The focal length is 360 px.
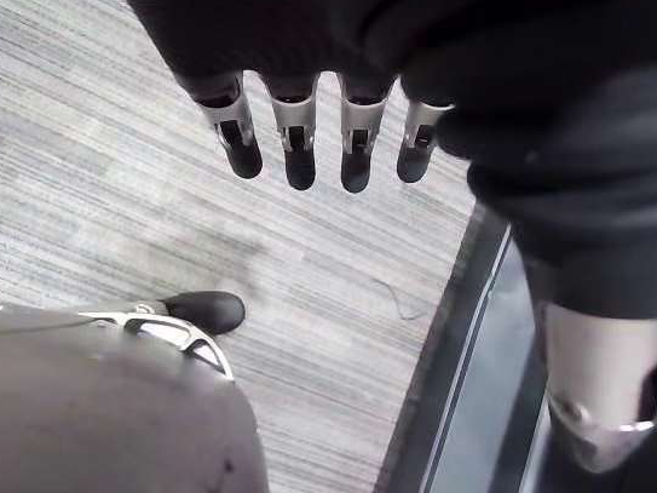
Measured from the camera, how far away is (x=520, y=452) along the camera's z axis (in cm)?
50.7

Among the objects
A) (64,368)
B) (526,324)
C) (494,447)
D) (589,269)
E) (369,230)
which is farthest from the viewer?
(369,230)

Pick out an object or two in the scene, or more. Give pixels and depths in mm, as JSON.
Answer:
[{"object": "floor", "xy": [99, 201], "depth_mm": 556}]

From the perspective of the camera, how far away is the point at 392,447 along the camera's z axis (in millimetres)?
593

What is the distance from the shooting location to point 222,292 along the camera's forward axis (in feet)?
1.849

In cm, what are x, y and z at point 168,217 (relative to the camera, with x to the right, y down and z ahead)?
(-24.2, -4.3, 57.4)

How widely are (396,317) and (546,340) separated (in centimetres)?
56.0

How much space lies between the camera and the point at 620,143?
5.1 cm

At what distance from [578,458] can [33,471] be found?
13.6cm

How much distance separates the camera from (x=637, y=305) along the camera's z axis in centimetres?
6.5

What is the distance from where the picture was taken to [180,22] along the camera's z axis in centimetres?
8.1

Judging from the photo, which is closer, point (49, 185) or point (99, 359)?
point (99, 359)

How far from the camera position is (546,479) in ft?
1.664

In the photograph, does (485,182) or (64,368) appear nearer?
(485,182)

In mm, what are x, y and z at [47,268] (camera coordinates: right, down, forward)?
(-392, 32, 528)

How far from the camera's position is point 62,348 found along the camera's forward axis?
152 millimetres

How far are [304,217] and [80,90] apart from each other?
0.375 meters

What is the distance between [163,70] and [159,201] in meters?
0.207
